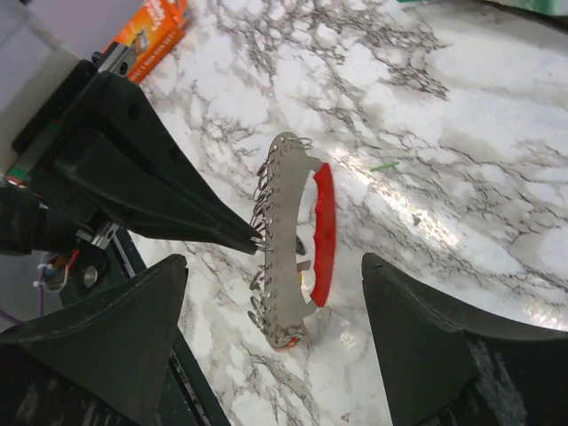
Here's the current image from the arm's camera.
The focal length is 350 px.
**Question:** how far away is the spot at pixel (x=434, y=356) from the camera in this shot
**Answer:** Roughly 0.076 m.

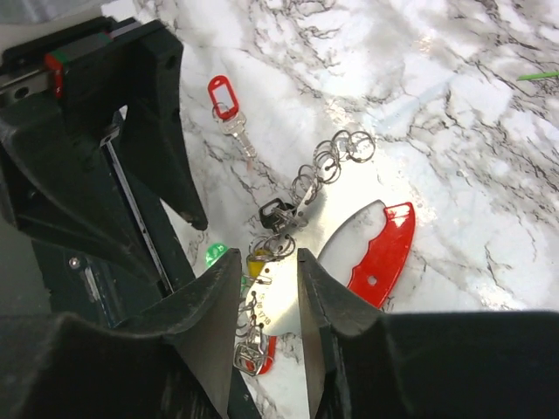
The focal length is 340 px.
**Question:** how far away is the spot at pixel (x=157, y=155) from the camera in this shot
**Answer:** Roughly 0.206 m.

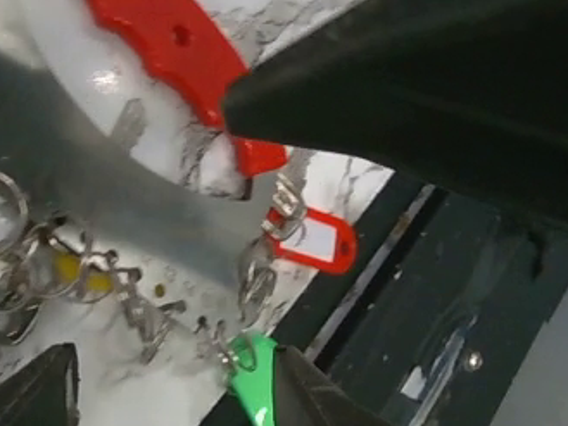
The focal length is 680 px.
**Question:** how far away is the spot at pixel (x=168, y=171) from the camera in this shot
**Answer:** Roughly 0.216 m.

